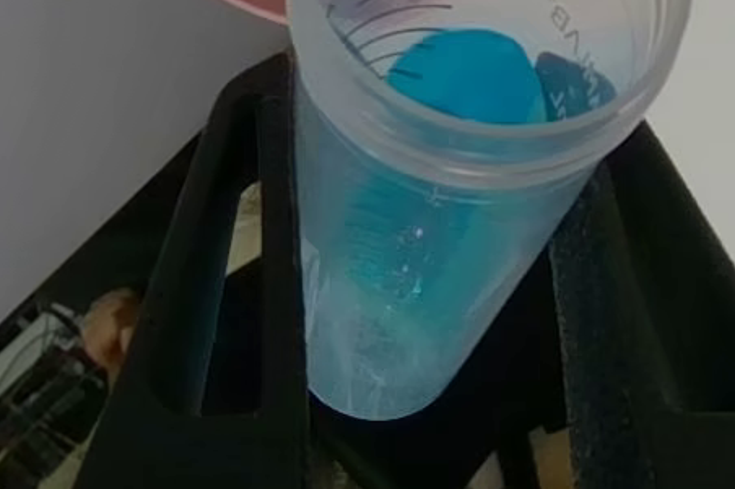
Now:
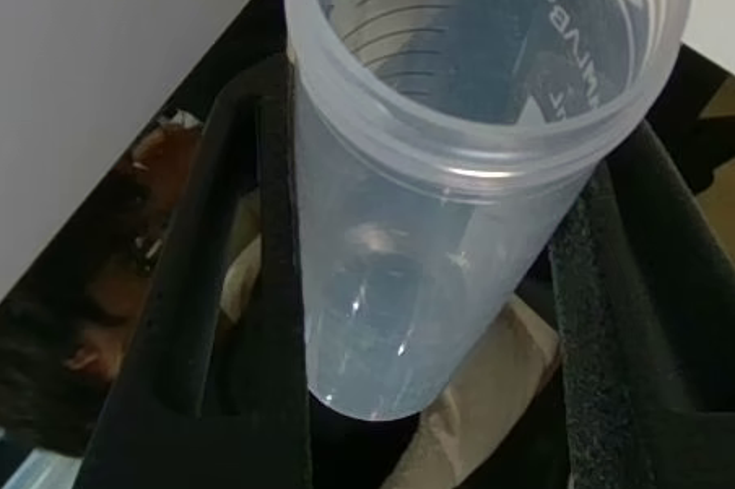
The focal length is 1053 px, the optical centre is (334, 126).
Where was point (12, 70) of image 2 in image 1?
out of view
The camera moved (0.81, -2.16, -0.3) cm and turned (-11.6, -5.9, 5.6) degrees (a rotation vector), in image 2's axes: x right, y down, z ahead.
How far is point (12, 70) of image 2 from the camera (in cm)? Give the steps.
Same point in image 1: out of view, so can't triangulate
Depth by eye ≈ 51.8 cm
